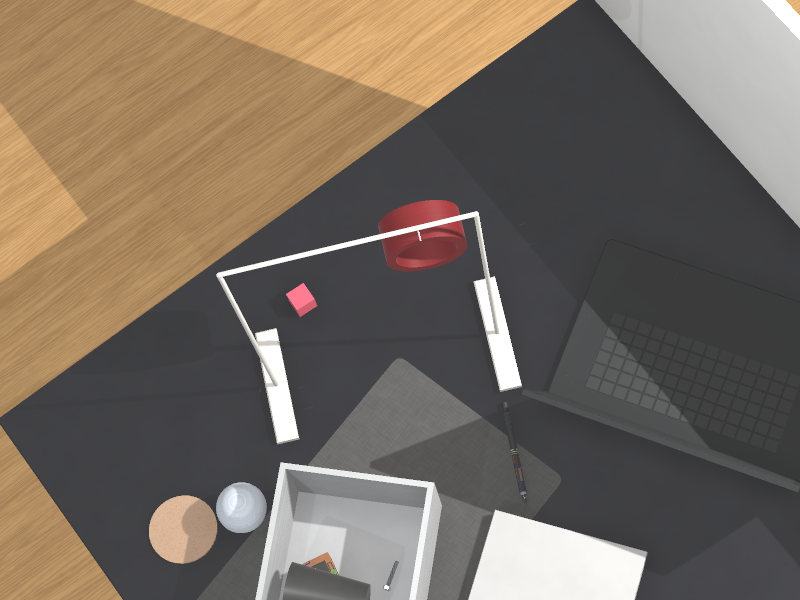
viewer distance to the spot at pixel (427, 561)	2.70m.
distance the block at pixel (301, 299) to the spot at pixel (106, 243)	0.94m.
the block at pixel (301, 299) camera range	2.87m.
depth reading for the ball at pixel (241, 507)	2.75m.
distance camera to the pen at pixel (514, 450)	2.79m.
the pen at pixel (514, 450) distance from the ball at pixel (241, 507)	0.37m.
line length the spot at pixel (742, 94) to the spot at pixel (427, 561)	0.73m.
